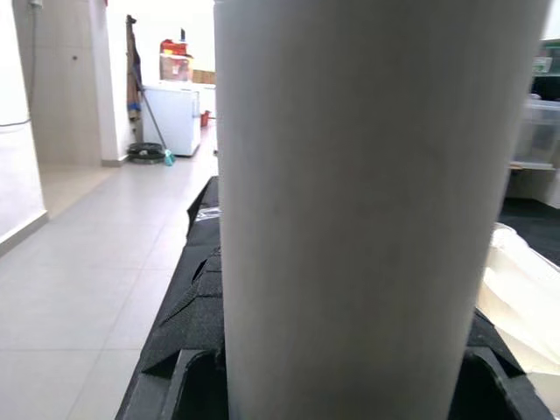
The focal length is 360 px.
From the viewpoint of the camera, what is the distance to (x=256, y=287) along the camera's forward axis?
5.5 cm

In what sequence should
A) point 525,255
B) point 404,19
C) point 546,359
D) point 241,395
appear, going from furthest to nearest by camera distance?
point 525,255 → point 546,359 → point 241,395 → point 404,19

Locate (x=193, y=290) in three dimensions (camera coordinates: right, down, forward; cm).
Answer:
(-1.8, 1.8, 7.3)

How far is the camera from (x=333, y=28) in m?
0.041

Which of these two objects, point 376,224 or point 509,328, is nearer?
point 376,224

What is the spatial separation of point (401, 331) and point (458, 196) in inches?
0.87

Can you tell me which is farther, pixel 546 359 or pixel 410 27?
pixel 546 359

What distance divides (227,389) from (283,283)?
2.5 centimetres

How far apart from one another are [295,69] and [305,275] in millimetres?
28

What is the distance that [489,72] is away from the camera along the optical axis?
0.043 m

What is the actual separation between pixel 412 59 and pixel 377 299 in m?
0.033

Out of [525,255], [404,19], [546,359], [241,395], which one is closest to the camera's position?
[404,19]

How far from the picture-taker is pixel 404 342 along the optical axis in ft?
0.179

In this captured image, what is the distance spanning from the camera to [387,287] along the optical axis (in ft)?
0.167

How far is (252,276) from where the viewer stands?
0.055 meters

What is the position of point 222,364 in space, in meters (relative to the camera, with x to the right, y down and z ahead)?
(-0.010, 0.028, 0.061)

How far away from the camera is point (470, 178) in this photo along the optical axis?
0.155 feet

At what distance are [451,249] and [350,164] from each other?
0.066ft

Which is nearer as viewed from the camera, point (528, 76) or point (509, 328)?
point (528, 76)

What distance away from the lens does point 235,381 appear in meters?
0.060

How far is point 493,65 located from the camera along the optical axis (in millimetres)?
43

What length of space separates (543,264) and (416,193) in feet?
1.664

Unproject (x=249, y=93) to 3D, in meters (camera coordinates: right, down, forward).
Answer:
(-0.004, -0.015, 0.047)
